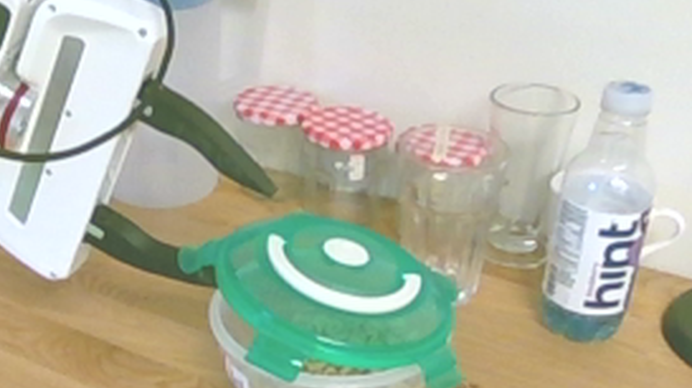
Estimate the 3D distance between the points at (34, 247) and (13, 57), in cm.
13.6
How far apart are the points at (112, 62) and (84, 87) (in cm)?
2.7
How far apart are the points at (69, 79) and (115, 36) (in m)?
0.044
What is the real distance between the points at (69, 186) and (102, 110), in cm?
6.1
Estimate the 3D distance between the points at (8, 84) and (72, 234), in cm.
10.6
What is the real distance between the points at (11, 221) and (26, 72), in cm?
11.2
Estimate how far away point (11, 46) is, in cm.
59.7
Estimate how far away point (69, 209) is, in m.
0.644
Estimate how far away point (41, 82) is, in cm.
61.2
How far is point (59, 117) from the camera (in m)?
0.616
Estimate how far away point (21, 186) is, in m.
0.652
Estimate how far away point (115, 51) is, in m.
0.583
